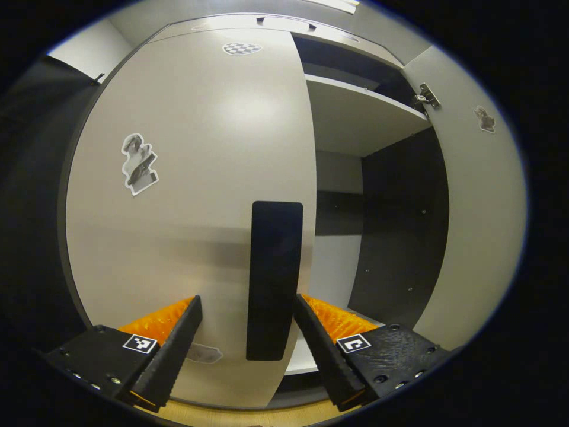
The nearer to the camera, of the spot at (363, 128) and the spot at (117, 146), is the spot at (117, 146).
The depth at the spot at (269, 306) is 10.5 centimeters.
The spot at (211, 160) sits 12.4 centimeters from the camera.
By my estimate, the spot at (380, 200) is 39.4 centimeters from the camera.
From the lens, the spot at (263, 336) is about 10.4 centimeters away.
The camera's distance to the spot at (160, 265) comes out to 11.6 centimeters.
